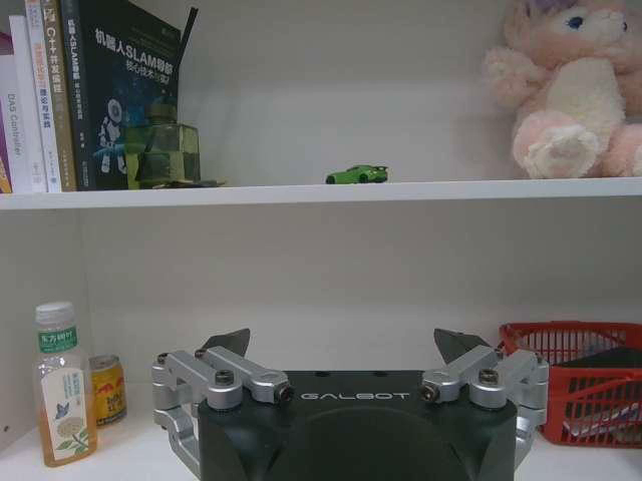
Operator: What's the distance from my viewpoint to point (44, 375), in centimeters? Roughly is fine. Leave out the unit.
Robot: 48
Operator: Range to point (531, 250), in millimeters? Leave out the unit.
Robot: 638
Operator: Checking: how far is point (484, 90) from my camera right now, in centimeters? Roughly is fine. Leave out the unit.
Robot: 61
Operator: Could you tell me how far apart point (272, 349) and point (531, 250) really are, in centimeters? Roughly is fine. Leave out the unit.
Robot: 46
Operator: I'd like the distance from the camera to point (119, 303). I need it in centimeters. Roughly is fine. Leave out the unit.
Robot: 70
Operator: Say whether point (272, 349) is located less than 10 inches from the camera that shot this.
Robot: no
